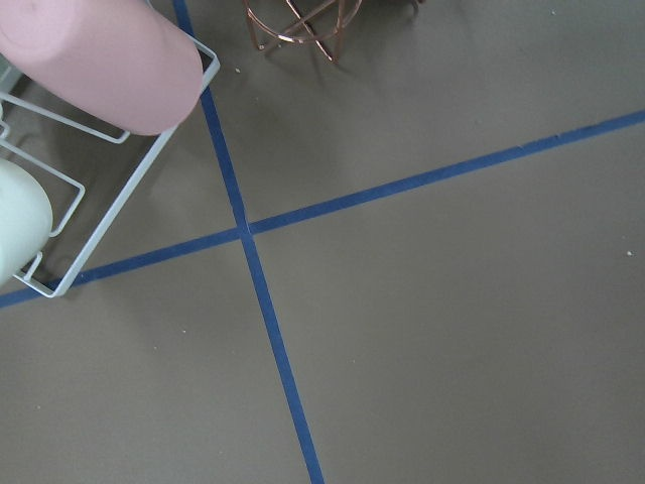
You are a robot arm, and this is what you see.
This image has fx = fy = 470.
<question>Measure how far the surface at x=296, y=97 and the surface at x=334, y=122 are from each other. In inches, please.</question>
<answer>1.4in</answer>
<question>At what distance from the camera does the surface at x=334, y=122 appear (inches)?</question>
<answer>14.8in</answer>
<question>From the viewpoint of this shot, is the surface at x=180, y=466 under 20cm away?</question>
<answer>No</answer>
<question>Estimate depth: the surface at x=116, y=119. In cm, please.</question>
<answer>28.0cm</answer>
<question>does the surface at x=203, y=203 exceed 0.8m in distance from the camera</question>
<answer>No</answer>
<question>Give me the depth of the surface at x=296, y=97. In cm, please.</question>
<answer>37.5cm</answer>
